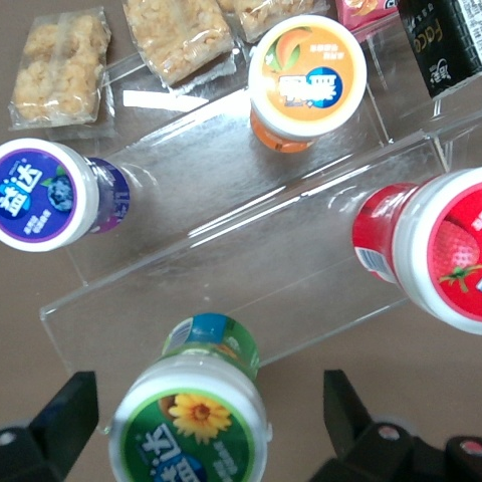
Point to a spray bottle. I can't answer that: there isn't a spray bottle in the photo.
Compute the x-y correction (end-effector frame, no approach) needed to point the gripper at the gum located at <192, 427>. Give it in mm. 5 mm left and 5 mm down.
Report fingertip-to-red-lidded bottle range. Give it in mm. 103 mm.
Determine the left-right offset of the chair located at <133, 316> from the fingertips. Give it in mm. I don't see the chair anywhere in the frame.
